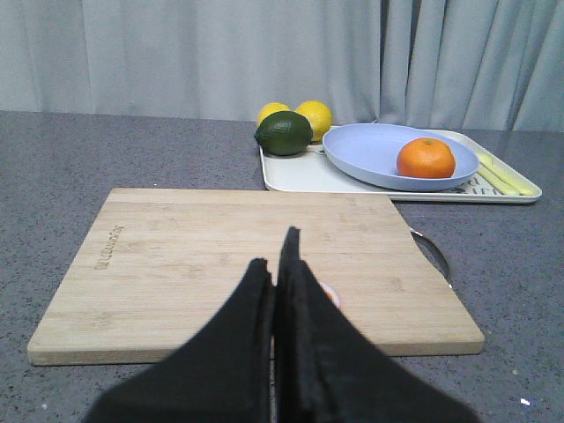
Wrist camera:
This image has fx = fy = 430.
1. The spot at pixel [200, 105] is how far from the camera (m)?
Somewhere near 0.80 m.
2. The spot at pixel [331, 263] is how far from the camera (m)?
Somewhere near 0.40 m.
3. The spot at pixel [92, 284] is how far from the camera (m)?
Somewhere near 0.35 m.
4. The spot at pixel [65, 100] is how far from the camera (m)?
Somewhere near 0.77 m.
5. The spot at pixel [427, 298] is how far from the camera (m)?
Somewhere near 0.37 m.
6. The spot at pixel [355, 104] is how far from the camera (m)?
Somewhere near 0.84 m.
